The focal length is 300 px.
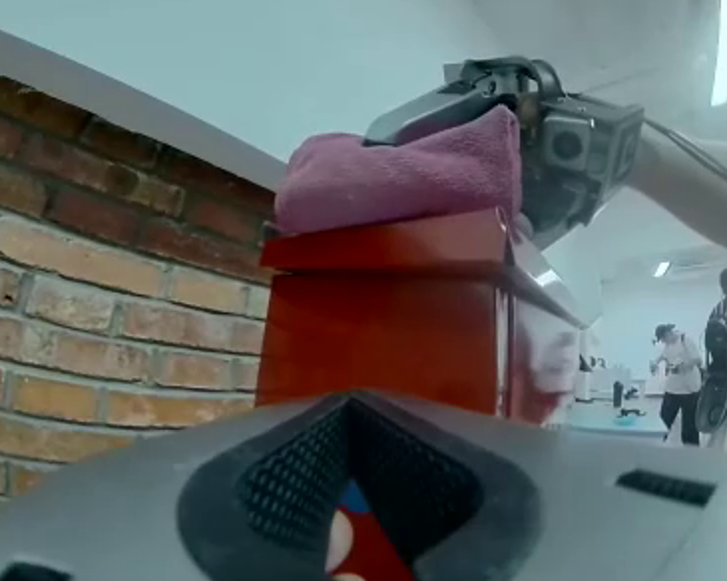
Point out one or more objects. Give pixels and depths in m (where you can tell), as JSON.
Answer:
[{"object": "box", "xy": [389, 319]}, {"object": "cloth", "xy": [397, 174], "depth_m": 0.129}]

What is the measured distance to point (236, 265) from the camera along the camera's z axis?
1.455 feet

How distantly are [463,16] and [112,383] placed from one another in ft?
6.066

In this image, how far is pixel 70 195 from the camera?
26.7cm

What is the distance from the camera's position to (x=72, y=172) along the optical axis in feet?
0.870

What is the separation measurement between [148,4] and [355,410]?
45.5 cm

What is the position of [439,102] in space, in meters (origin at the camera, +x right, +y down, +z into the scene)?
(0.044, -0.103, 0.142)

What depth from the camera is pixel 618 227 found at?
9.050ft

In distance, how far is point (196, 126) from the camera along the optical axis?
27.7 cm

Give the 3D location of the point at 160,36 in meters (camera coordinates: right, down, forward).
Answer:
(-0.231, -0.282, 0.218)

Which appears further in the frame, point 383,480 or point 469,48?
point 469,48

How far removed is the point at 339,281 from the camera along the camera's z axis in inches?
6.90

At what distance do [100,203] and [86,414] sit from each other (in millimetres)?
275

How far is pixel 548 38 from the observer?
4.770 ft

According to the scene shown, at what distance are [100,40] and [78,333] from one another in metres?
0.343

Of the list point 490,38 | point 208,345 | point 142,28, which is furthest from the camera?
point 490,38

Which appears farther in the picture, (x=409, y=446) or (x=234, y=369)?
(x=234, y=369)

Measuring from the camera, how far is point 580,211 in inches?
6.60
